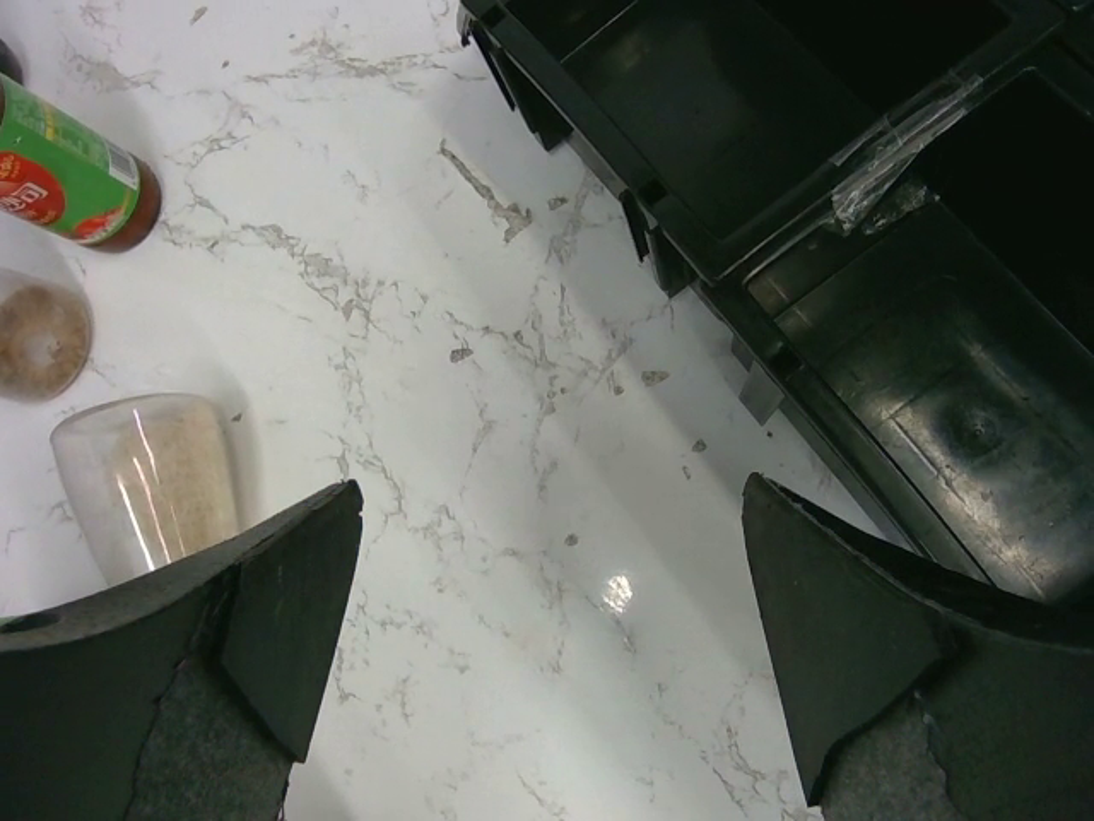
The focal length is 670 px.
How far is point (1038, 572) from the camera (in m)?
0.235
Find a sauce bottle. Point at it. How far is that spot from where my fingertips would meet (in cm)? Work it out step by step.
Where the fingertips would meet: pixel (549, 497), depth ≈ 14.9 cm
Sauce bottle: pixel (69, 180), depth ≈ 29.5 cm
Ahead = object depth − fingertip depth = 29.5 − 14.9 = 14.6 cm
Right of the fingertips ≈ -21.6 cm
Down from the fingertips ≈ -12.2 cm
Distance = √(ahead² + right² + down²) = √(14.6² + (-21.6)² + (-12.2)²) = 28.8 cm
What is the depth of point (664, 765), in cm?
25.4
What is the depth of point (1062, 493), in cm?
23.7
